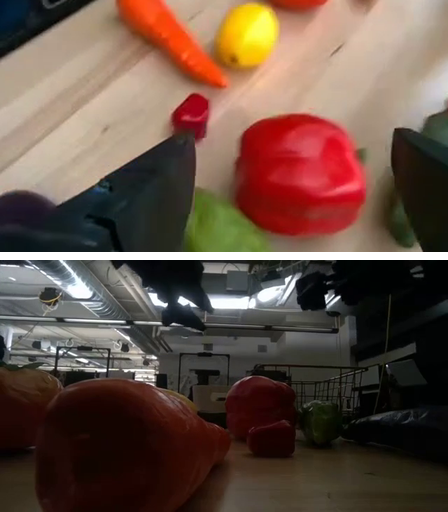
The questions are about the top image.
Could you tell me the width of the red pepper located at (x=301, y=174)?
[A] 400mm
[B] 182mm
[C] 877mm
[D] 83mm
[D] 83mm
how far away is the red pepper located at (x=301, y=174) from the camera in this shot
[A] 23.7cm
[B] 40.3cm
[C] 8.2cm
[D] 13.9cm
[A] 23.7cm
